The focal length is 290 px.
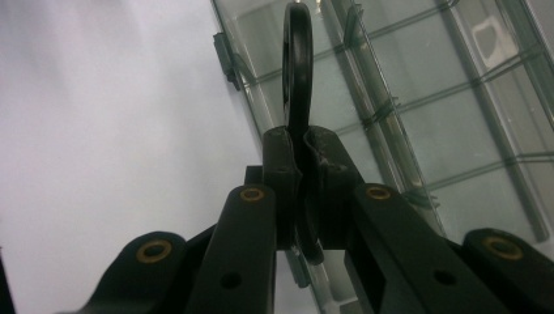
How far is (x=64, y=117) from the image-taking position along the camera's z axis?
0.204 metres

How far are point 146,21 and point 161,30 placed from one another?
0.014 metres

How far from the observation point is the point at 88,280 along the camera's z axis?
7.68 inches

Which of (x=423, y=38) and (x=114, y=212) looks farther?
(x=114, y=212)

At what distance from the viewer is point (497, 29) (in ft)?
0.534

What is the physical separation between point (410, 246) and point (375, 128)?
0.403 feet

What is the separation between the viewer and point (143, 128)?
194mm

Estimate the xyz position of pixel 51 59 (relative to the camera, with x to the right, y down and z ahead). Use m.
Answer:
(-0.166, -0.072, 0.208)

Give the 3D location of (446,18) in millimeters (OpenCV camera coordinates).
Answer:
(101, -82, 168)

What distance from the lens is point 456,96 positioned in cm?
16.5

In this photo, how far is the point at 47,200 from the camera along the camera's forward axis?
0.667ft

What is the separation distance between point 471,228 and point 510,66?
0.095m

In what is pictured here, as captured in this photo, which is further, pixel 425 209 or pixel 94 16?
pixel 94 16

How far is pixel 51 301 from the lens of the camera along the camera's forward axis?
198 mm

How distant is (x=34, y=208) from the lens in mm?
205

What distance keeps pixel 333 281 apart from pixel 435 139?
0.341ft
